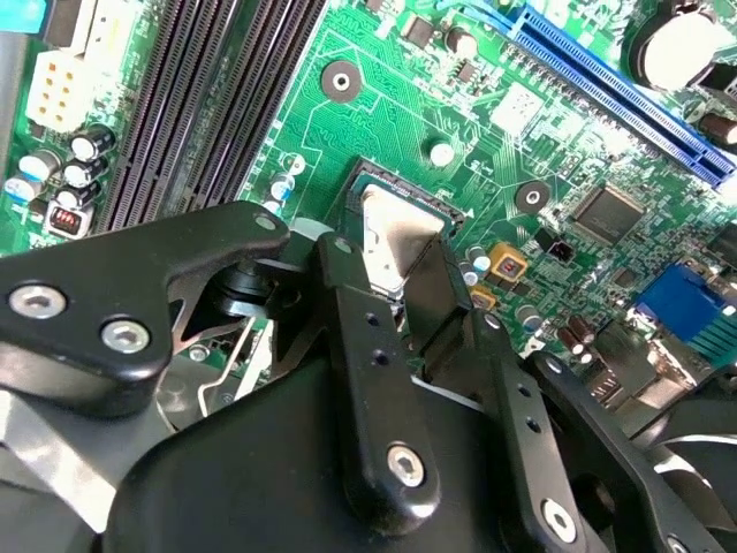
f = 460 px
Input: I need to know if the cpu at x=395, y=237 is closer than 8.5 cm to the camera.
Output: No
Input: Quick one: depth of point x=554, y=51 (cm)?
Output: 12.4 cm
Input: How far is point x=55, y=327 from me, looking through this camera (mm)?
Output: 60 mm
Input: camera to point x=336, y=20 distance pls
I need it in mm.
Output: 125 mm
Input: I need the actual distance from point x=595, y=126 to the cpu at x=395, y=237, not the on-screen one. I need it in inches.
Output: 2.9 in
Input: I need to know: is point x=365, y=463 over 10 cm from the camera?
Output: No
